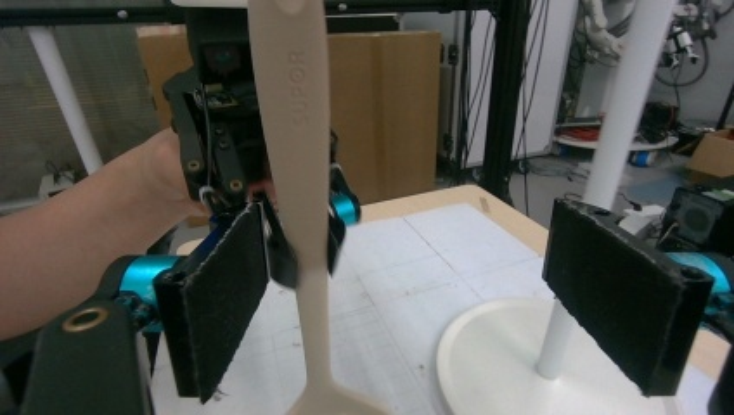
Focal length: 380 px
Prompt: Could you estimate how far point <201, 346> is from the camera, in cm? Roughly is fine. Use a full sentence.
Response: Relative to the camera, point <201, 346> sits at a depth of 7cm.

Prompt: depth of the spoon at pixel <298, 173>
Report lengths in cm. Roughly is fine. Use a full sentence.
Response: The spoon at pixel <298, 173> is at a depth of 13cm.

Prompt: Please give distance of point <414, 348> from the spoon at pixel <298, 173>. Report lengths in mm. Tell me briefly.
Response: Straight-line distance, point <414, 348> to the spoon at pixel <298, 173>: 327mm.

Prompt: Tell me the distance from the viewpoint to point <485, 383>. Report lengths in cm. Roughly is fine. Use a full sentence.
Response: From where the picture was taken, point <485, 383> is about 35cm away.

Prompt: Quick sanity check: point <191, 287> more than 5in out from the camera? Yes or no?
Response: No.

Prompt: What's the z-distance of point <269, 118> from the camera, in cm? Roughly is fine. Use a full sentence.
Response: The range from the camera to point <269, 118> is 12cm.

